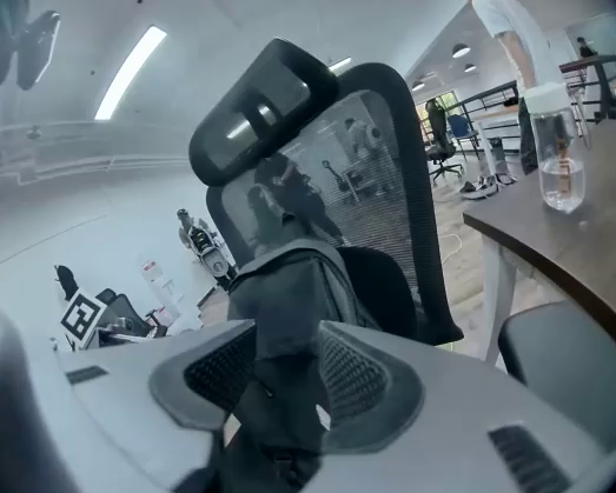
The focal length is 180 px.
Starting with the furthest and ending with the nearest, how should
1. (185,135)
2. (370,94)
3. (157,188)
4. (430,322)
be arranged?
(185,135) → (157,188) → (430,322) → (370,94)

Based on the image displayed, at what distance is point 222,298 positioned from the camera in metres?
2.858

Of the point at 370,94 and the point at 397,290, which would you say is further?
the point at 397,290

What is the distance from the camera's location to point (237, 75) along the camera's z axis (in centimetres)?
264.1

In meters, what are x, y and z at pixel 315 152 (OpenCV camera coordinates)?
(0.015, -0.170, 0.299)

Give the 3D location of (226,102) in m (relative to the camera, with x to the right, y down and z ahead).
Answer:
(-0.175, -0.319, 0.302)

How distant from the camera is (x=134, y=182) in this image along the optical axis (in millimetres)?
2225

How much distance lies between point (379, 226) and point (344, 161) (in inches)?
4.86

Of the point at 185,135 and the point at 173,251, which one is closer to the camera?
the point at 173,251

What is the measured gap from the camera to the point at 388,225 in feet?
0.921

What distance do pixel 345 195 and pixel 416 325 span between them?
0.285 m

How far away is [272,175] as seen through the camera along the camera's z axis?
1.161 feet

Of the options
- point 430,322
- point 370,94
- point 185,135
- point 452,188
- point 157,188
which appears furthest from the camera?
point 185,135

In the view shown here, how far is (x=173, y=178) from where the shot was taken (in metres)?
3.047

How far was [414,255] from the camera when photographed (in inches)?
10.71

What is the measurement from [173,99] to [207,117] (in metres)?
3.910

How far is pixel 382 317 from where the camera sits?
1.102ft

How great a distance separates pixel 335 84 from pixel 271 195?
24.1 centimetres

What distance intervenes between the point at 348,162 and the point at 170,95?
13.542 ft

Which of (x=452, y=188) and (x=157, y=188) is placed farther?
(x=157, y=188)

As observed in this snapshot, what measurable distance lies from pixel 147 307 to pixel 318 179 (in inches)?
119.37

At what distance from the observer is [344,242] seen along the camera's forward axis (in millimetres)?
325

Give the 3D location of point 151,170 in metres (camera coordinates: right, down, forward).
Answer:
(-3.066, -1.498, 2.582)
